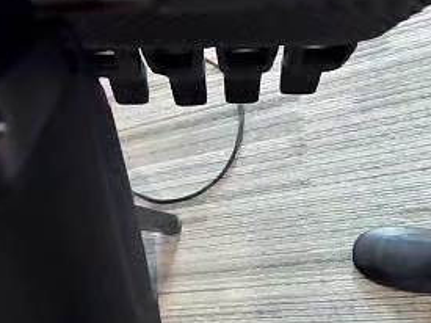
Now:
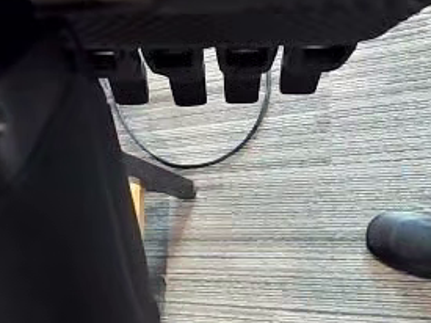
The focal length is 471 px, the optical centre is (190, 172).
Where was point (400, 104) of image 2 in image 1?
[371, 121]
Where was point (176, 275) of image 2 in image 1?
[168, 312]
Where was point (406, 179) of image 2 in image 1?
[385, 195]
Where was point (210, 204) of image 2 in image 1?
[196, 237]
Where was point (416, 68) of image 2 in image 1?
[382, 85]
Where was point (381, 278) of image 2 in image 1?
[372, 296]
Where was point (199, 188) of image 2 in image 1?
[183, 222]
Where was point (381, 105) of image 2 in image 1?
[353, 124]
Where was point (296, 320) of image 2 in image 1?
out of view
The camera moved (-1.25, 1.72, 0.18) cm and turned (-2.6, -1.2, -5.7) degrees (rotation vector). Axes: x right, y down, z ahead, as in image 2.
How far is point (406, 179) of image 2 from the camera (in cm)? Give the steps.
Same point in image 1: (385, 195)
Lens distortion: small
Corrected for the turn = (385, 195) rotated by (2.6, 1.2, 5.7) degrees = (394, 194)
Parallax in y = 194 − 179 = 15 px
Pixels from centre = 194 − 172 = 22 px
Depth = (focal length × move down − pixels from centre × move ahead) / parallax = (471 × 1.72 − 22 × 0.18) / 15 = (810.12 − 3.96) / 15 = 806.16 / 15 = 53.7 cm
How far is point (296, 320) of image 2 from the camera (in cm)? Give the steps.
Same point in image 1: out of view, so can't triangulate
Depth by eye ≈ 56.2 cm
